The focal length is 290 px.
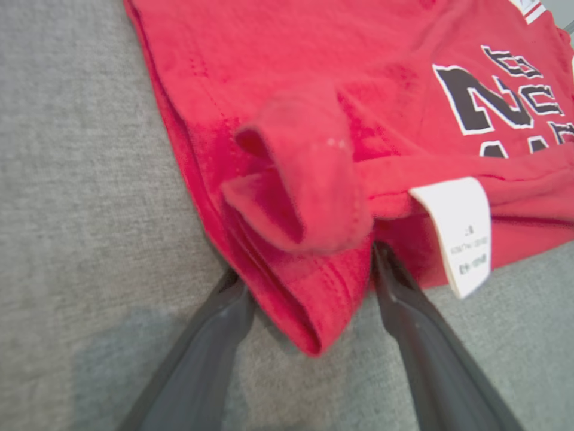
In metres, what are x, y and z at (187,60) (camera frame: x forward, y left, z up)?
(0.101, 0.033, 0.052)

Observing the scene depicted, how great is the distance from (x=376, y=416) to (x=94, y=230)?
0.320ft

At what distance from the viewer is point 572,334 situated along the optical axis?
14.1 cm

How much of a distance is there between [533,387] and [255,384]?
0.132m

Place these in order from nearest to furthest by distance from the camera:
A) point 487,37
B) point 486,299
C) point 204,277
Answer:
point 204,277, point 486,299, point 487,37

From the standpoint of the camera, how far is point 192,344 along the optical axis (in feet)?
0.219

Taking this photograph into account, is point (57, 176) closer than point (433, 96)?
Yes

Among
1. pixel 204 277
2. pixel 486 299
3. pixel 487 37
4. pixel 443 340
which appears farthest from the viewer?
pixel 487 37

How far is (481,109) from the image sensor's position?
149 millimetres

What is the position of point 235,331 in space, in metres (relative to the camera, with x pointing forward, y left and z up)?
(0.077, 0.013, -0.029)

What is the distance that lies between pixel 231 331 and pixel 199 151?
5.1 centimetres

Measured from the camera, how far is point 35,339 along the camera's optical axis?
0.069 m

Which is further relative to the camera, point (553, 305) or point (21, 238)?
point (553, 305)

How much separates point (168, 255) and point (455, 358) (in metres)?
0.074

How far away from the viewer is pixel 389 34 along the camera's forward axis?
0.144 meters

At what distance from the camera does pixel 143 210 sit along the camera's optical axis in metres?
0.084

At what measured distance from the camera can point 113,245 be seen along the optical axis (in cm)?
8.0

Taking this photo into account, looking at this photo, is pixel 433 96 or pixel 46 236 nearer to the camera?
pixel 46 236

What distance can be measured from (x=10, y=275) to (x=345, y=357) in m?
0.088

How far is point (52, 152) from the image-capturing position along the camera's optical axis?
0.268 ft

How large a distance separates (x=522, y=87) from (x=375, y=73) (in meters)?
0.140

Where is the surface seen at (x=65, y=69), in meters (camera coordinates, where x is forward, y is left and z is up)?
(0.090, 0.065, 0.043)

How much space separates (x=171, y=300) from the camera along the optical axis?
0.262 ft
